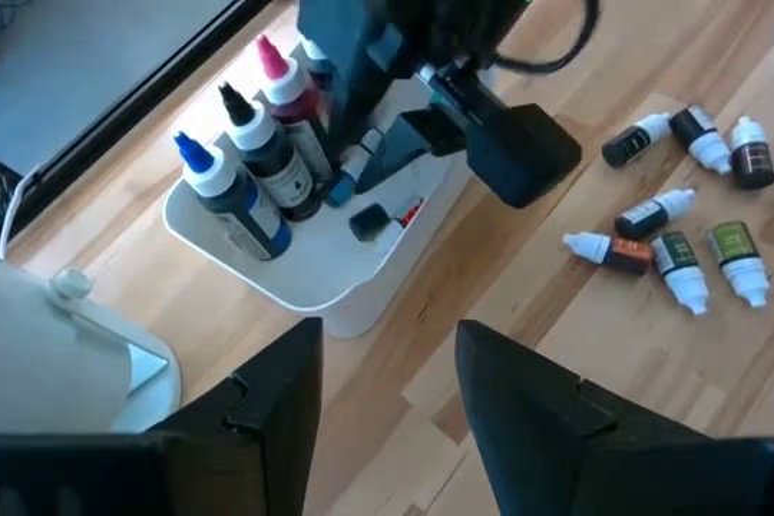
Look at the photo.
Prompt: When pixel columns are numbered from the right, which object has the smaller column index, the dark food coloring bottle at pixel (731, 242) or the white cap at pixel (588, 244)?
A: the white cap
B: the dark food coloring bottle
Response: B

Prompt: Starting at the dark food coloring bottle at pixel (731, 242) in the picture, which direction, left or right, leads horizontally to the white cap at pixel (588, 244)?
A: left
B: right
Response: A

